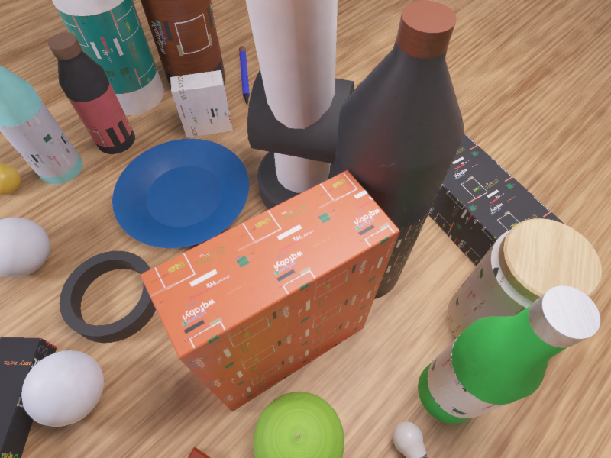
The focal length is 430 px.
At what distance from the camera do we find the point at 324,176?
507 mm

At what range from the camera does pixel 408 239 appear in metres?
0.372

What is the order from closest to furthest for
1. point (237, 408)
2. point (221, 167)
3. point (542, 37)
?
1. point (237, 408)
2. point (221, 167)
3. point (542, 37)

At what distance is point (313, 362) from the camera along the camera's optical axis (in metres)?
0.443

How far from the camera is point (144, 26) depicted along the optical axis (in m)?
0.737

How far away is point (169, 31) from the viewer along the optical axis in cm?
54.7

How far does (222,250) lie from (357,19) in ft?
2.055

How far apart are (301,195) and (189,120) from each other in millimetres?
343

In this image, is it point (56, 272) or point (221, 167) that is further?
point (221, 167)

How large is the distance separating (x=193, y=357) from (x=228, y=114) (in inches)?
16.07

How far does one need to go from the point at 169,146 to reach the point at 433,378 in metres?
0.432

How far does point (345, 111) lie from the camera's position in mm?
296

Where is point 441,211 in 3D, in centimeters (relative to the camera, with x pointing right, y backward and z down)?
(16.3, -50.7, -2.1)

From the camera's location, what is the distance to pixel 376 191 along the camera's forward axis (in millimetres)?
306

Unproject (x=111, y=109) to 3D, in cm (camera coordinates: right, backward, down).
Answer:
(-24.5, -53.5, -15.0)

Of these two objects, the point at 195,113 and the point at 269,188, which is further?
the point at 195,113

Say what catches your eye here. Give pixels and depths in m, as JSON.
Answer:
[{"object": "jar", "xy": [525, 272], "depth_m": 0.328}, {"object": "box", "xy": [202, 103], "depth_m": 0.558}, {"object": "bottle", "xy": [91, 95], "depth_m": 0.504}]

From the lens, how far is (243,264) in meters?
0.269
